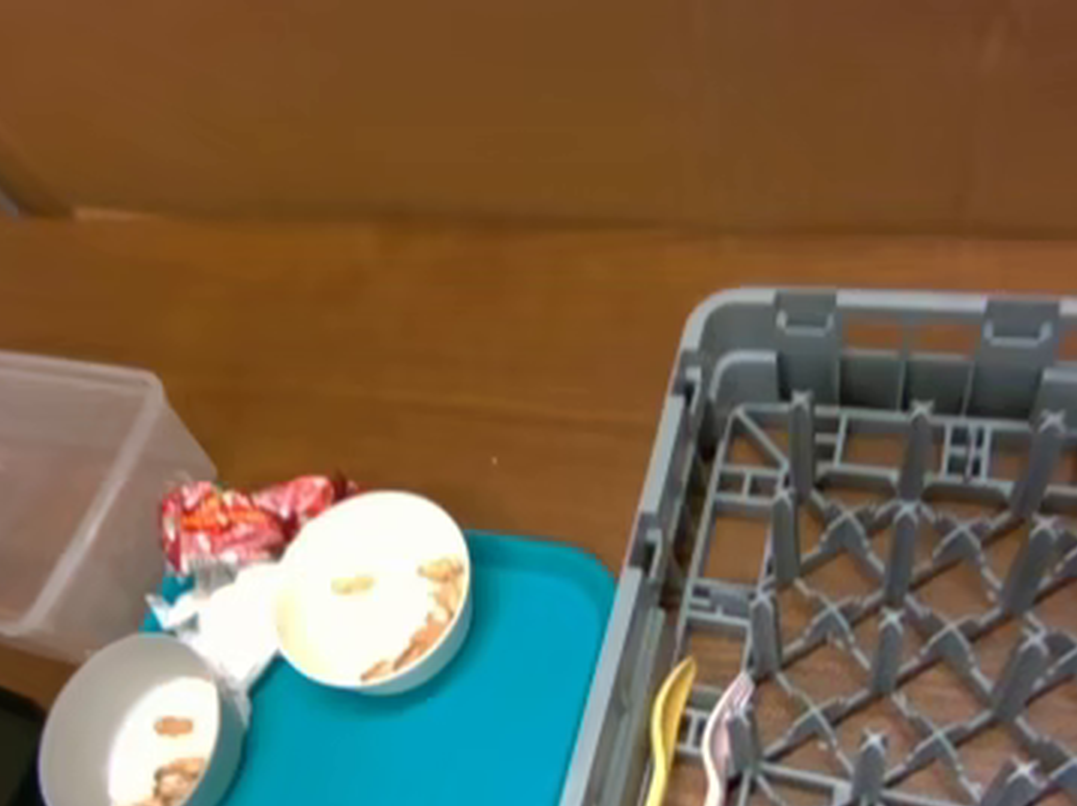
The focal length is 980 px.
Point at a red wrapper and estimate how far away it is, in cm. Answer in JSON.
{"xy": [227, 527], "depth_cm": 59.3}
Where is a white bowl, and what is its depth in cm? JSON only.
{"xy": [139, 663], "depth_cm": 58.8}
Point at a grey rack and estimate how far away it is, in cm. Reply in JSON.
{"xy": [955, 461], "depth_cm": 50.6}
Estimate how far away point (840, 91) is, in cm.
53.6
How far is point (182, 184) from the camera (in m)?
0.835
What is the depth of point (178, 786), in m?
0.557
